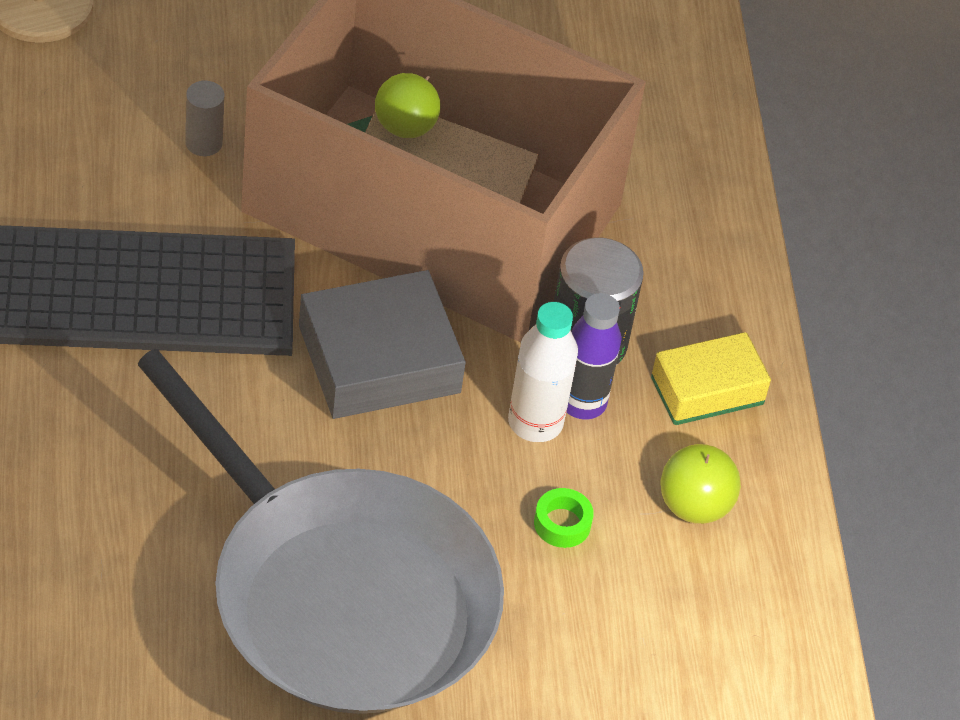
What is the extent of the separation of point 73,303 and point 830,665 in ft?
2.445

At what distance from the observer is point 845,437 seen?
355.6 centimetres

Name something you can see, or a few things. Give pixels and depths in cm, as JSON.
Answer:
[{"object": "pan", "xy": [347, 577], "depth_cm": 245.9}]

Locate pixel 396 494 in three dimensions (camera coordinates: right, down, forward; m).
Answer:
(-0.072, 0.115, 2.483)

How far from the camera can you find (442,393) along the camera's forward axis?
2587 millimetres

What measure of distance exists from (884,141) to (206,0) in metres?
1.291

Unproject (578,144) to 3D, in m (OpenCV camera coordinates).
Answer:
(0.092, -0.202, 2.712)

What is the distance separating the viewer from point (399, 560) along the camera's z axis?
97.43 inches

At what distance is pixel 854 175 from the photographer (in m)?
3.827

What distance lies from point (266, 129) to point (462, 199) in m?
0.199

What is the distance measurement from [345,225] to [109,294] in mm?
223

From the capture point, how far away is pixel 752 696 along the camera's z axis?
2429mm

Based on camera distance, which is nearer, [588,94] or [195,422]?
[195,422]

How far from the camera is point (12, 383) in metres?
2.556

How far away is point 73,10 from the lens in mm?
2823

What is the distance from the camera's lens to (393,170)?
100.58 inches
